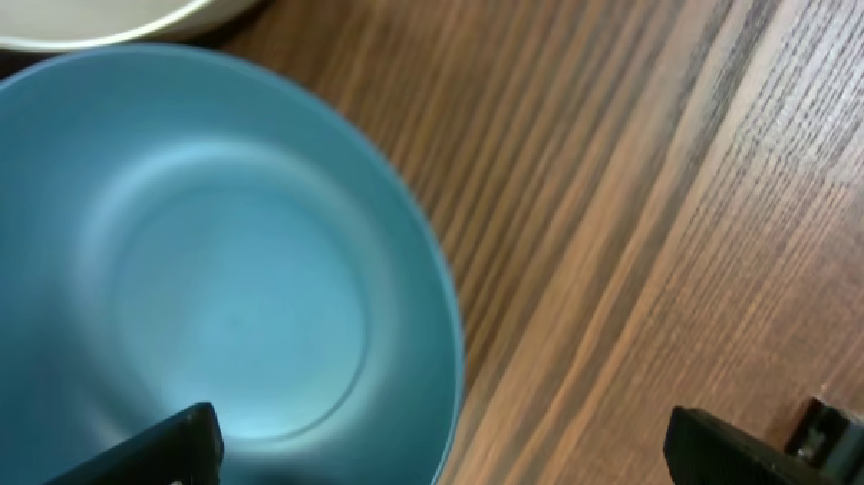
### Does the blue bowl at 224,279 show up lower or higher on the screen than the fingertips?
Higher.

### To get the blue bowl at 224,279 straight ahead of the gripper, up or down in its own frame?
Down.

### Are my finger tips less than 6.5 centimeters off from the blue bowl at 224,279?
No.

